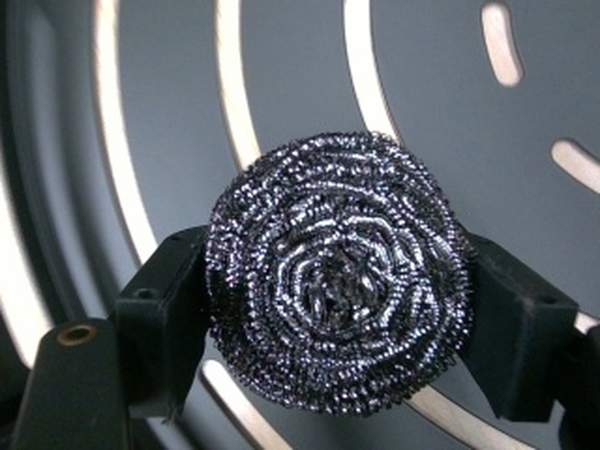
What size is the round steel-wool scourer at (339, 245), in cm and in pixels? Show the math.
Real size: about 5.0 cm
Opposite edges: (339, 134), (339, 413)
Apparent size = 413 - 134 = 279 px
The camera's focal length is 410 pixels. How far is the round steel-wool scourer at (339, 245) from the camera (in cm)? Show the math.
Distance from the camera = focal length * real size / apparent size = 410 * 5.0 / 279 = 7.3 cm
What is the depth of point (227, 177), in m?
0.127
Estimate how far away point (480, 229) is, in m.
0.117
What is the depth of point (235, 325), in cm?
7.2
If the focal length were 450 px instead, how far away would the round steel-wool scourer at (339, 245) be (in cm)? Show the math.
Distance from the camera = focal length * real size / apparent size = 450 * 5.0 / 279 = 8.1 cm
